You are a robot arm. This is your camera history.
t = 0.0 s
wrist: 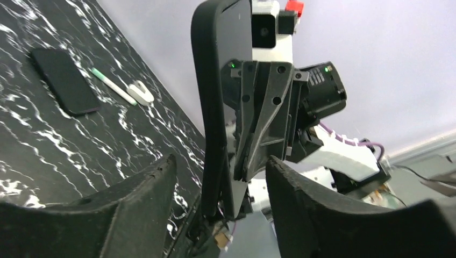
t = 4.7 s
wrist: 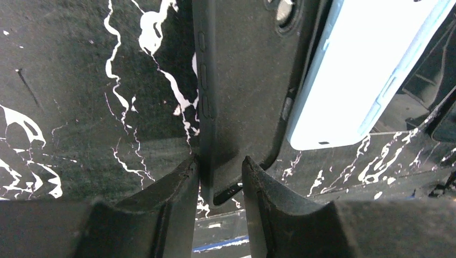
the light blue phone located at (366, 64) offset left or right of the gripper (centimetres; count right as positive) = 10.0
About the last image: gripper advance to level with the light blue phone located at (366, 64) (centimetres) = 5.4
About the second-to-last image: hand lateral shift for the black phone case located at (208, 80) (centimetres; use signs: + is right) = -0.5
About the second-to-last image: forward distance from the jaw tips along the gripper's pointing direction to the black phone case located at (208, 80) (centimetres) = 0.7
